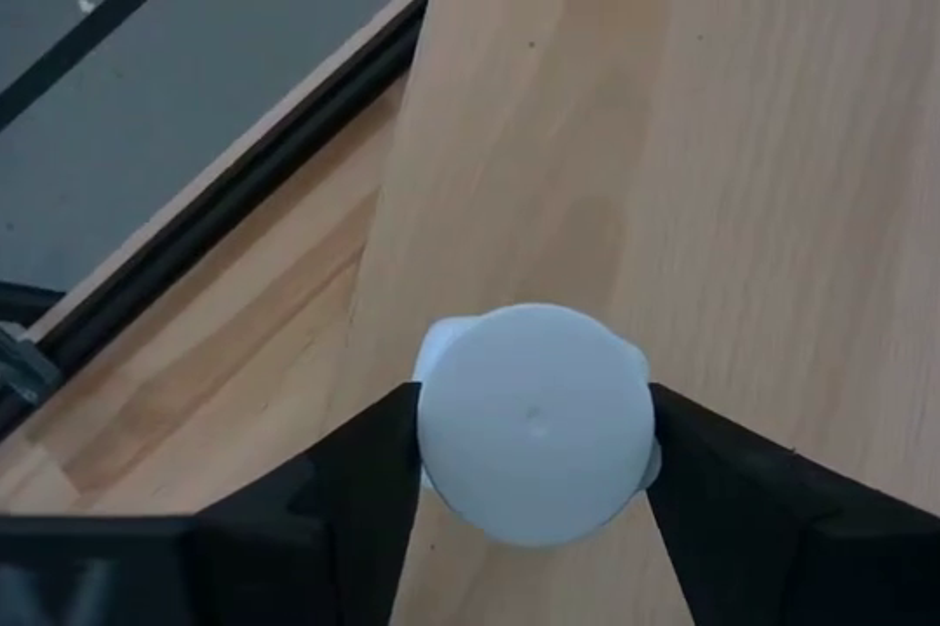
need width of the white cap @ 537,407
3.8 centimetres.
